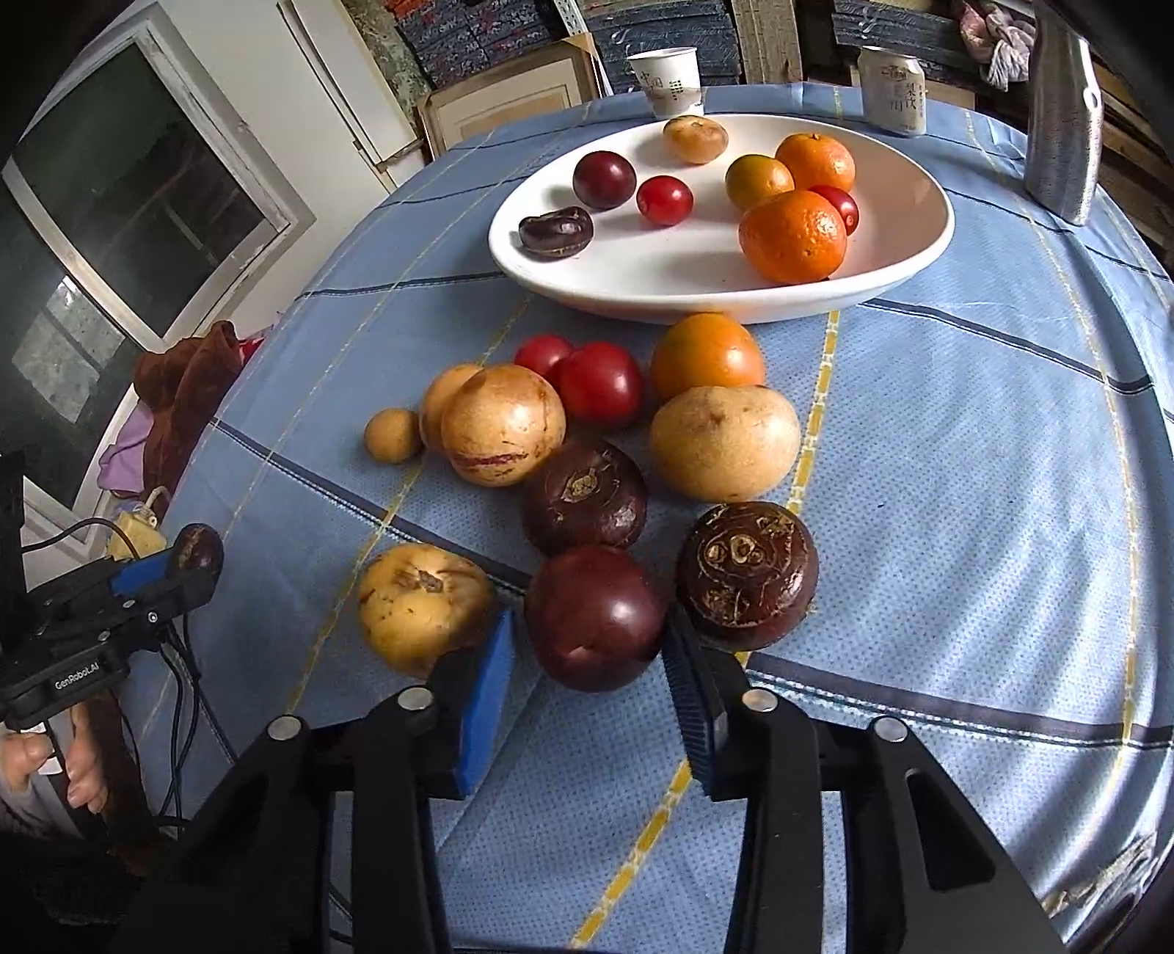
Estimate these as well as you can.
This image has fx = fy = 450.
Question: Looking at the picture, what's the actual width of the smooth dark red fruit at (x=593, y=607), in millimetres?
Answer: 35 mm.

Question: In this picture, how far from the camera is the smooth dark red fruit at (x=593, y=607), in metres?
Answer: 0.106 m.

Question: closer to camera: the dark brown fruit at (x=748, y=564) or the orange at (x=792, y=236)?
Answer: The dark brown fruit.

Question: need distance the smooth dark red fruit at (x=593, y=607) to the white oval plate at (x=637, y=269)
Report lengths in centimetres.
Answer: 17.1 cm.

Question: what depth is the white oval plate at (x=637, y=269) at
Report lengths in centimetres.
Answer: 20.2 cm.

